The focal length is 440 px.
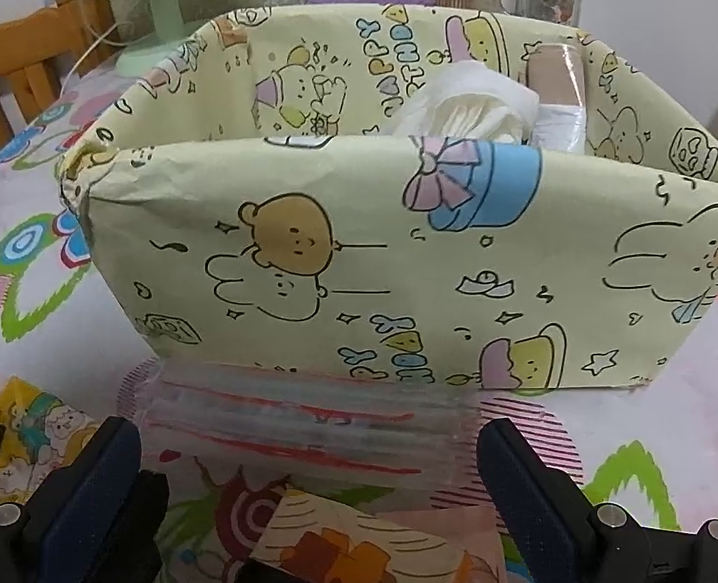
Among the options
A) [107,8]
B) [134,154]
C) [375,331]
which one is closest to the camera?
[134,154]

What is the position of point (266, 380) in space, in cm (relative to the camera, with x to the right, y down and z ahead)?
(-3.4, 3.3, 15.6)

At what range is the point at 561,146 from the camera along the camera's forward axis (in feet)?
0.593

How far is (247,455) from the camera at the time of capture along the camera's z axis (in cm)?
13.9

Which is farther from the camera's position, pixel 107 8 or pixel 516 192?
pixel 107 8

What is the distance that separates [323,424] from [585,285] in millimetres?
95

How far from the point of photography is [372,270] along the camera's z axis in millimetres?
103

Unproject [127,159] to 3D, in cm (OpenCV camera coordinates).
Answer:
(-4.9, -2.9, 8.3)

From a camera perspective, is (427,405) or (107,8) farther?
(107,8)

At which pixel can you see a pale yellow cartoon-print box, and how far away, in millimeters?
[412, 255], 99 millimeters

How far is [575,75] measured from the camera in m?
0.175

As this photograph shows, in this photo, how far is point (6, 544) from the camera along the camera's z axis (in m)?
0.050

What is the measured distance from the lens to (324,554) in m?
0.093

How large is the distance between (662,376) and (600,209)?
11.9 centimetres

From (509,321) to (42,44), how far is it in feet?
2.420

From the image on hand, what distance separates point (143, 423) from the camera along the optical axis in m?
0.145

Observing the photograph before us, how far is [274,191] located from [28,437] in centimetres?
12.3

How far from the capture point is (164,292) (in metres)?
0.110
